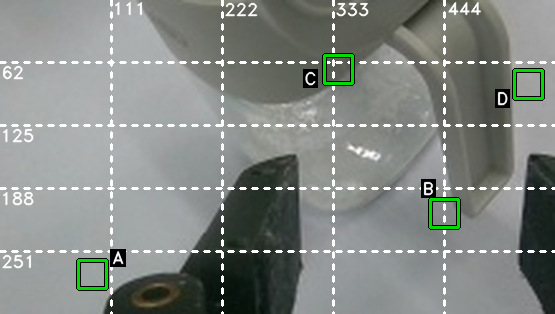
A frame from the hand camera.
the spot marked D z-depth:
20.0 centimetres
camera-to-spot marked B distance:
18.4 centimetres
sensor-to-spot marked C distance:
13.4 centimetres
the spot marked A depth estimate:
21.9 centimetres
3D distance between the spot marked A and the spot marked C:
13.5 centimetres
